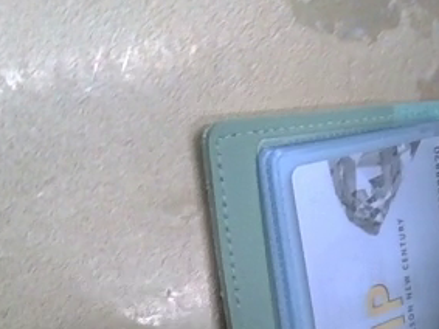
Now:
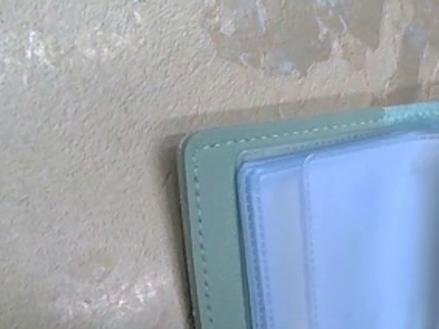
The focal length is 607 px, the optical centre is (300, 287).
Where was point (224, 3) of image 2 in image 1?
out of view
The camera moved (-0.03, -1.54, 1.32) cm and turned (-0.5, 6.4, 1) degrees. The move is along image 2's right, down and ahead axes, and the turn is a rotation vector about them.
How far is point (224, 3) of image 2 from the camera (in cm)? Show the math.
In image 1: out of view, so can't triangulate
Depth by eye ≈ 13.2 cm
